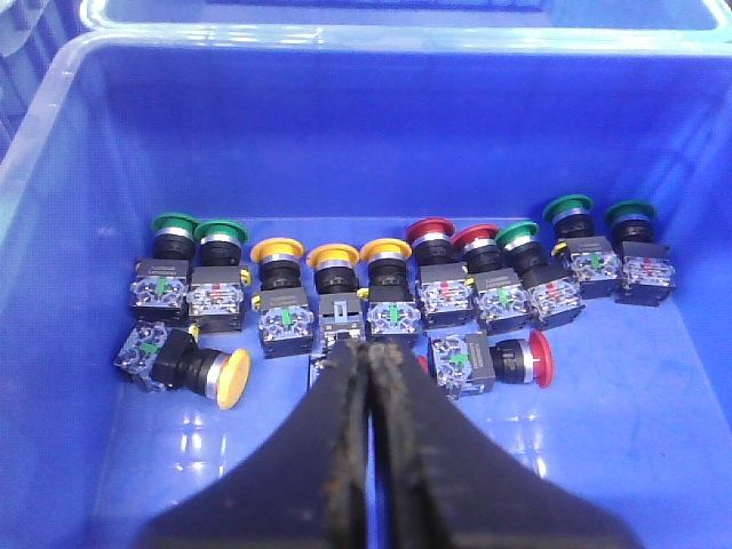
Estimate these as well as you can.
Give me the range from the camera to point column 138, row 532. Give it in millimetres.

315 millimetres.

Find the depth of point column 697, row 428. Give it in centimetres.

37.2 centimetres.

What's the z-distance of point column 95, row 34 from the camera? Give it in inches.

12.7 inches.

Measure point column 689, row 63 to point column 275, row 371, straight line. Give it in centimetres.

32.8 centimetres.

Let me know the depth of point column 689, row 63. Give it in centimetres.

35.4 centimetres.

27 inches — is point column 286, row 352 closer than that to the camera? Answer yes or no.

Yes.

